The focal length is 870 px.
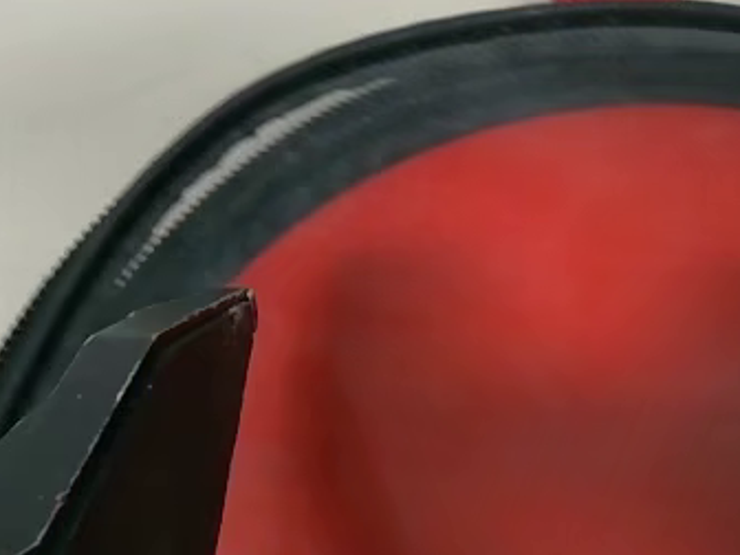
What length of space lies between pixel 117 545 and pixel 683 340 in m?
0.071

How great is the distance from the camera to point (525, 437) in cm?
10.6

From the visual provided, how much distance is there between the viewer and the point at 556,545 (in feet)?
0.326

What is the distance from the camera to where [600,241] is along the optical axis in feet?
0.370

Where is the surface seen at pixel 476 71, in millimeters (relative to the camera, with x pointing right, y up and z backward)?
(16, 30, -126)

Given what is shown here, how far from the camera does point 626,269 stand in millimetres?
111

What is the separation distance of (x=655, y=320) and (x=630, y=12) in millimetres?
46

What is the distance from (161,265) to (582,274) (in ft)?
0.187

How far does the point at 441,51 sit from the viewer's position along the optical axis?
0.128 metres

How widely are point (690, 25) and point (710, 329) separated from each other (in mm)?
46

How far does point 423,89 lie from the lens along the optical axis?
0.127m

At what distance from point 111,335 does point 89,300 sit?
0.044m

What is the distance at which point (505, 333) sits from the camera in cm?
11.1

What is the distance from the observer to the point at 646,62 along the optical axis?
121 mm

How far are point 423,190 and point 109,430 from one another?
6.4 centimetres

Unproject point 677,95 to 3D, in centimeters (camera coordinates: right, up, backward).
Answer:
(4.4, 2.6, -12.0)

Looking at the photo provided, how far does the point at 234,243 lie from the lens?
12.3cm

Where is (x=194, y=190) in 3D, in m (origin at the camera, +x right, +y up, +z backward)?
(-0.025, 0.013, -0.127)
